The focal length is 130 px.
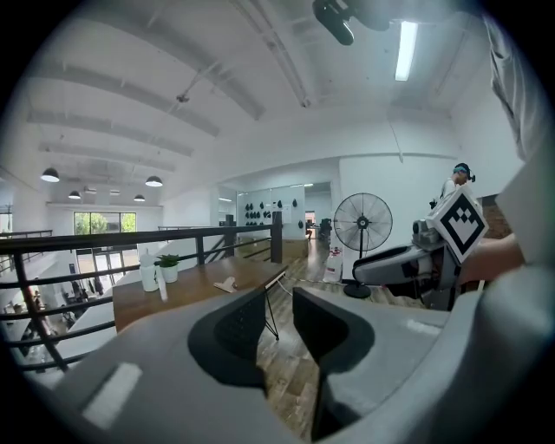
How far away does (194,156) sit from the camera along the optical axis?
12.050 ft

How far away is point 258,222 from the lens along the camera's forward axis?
188.97 inches

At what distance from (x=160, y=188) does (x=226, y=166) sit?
456.4 cm

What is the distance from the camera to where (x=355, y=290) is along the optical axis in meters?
1.685

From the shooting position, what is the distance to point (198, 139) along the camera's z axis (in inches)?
123.23

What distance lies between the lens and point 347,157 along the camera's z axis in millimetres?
1916

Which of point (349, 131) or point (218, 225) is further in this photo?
point (218, 225)

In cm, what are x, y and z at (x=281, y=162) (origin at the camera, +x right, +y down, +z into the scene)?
(4.9, -118.0, 238.1)

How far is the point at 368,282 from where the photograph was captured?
15.2 cm

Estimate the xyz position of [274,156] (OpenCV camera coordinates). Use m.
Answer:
(-0.087, -1.347, 2.444)

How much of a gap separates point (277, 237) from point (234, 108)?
2.979 metres

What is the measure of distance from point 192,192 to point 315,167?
401.6cm

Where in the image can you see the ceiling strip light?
(404, 50)

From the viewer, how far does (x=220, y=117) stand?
2539 mm

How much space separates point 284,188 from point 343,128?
2.663 metres

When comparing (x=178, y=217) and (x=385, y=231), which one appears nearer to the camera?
(x=385, y=231)

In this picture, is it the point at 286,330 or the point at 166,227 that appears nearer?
the point at 286,330

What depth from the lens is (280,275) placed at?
2.810ft
